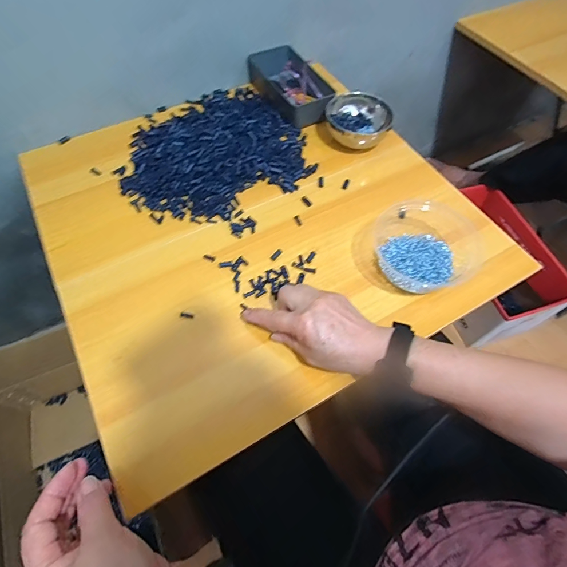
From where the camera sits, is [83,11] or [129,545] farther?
[83,11]

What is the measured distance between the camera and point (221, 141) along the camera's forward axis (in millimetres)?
588

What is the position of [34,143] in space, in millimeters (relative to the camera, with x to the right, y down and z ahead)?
(-417, -234, 601)

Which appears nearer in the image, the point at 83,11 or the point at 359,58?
the point at 83,11

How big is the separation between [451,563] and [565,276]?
79.8 cm

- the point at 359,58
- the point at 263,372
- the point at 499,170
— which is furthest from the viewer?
the point at 499,170

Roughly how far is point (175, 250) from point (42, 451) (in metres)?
0.662

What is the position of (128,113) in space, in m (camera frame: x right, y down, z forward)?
(-0.281, -0.308, 0.647)

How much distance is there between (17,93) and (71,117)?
2.92 inches

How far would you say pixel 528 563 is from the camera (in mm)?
272

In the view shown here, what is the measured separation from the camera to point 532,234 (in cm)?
90.0

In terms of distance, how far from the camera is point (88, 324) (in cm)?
44.2

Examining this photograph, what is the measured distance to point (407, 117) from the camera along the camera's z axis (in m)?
1.005

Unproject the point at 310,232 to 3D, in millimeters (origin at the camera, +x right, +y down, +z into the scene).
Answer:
(40, -76, 521)

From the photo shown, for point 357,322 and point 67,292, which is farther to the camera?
point 67,292

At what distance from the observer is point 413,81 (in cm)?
92.9

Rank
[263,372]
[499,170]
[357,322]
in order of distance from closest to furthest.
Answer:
[357,322] < [263,372] < [499,170]

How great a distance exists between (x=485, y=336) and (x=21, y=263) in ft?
3.671

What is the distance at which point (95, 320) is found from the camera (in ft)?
1.459

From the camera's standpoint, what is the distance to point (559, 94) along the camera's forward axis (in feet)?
2.395

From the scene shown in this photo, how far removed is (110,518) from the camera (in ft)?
0.941

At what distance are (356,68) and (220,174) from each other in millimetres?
515

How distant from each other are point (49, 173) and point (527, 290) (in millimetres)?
1140
